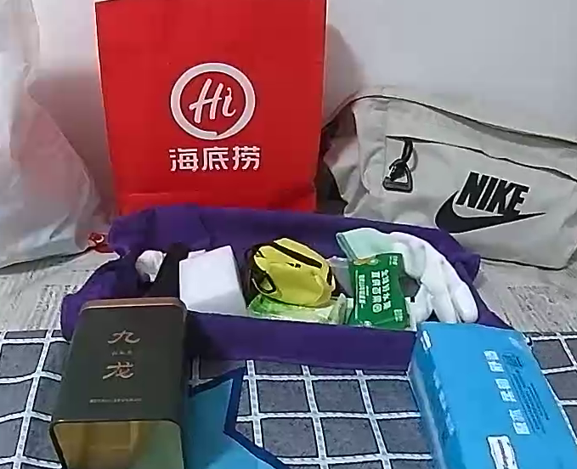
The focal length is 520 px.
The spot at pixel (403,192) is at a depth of 0.58 m.
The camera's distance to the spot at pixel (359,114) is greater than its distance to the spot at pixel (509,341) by 0.24 m.
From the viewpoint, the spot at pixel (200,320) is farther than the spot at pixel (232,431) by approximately 0.05 m.
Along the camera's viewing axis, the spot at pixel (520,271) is 0.59 m out.
